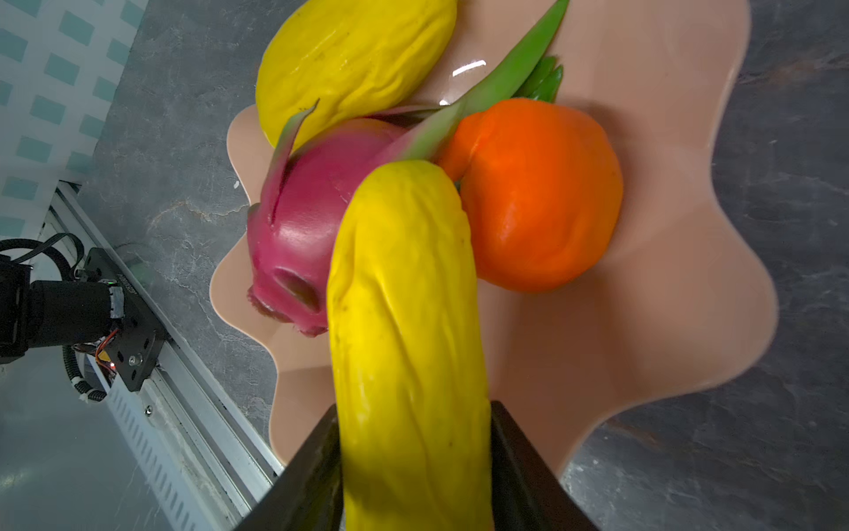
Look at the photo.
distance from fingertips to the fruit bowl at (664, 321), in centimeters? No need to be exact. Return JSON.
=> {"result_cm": 9}
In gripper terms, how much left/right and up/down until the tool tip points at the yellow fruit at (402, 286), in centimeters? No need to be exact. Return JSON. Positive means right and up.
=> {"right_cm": 0, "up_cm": 5}
